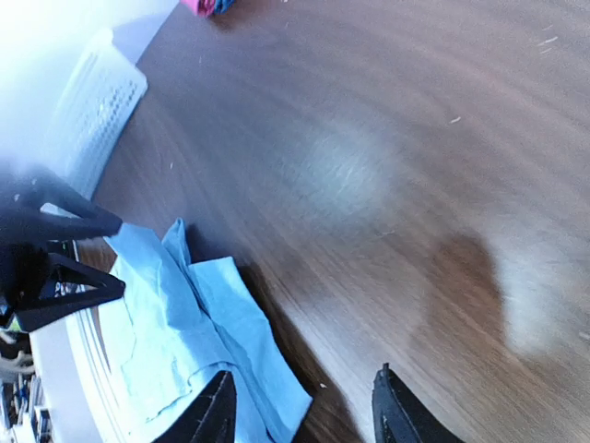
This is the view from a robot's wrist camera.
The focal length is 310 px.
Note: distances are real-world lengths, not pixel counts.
The distance of the spot at pixel column 448, row 281 from the spot at pixel column 204, row 371 is about 6.3 in.
With the spot at pixel column 570, row 273 set to zero depth, the spot at pixel column 204, row 371 sits at 2.0 in.
Of the spot at pixel column 141, row 365 and the spot at pixel column 448, row 281, the shallower in depth is the spot at pixel column 448, row 281.
